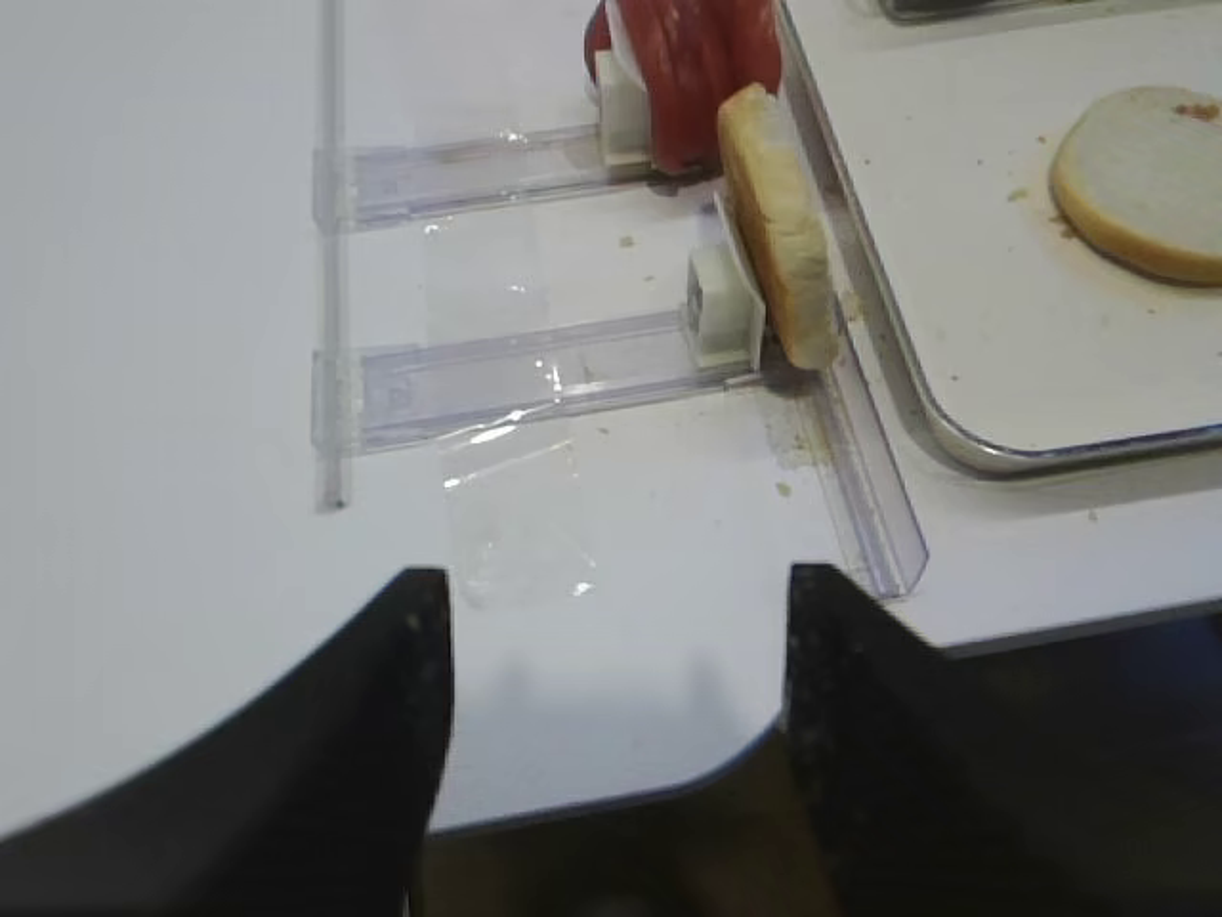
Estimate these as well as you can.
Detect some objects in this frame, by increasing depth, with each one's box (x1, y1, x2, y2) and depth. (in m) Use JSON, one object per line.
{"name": "bread slice", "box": [718, 84, 838, 371], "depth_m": 0.260}
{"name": "white plastic block", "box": [685, 243, 754, 367], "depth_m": 0.303}
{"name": "clear tape", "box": [439, 422, 596, 611], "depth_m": 0.310}
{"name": "bread slice", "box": [1050, 88, 1222, 285], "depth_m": 0.353}
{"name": "clear tape", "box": [422, 210, 550, 346], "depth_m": 0.359}
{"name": "white plastic block", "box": [596, 52, 651, 166], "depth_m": 0.361}

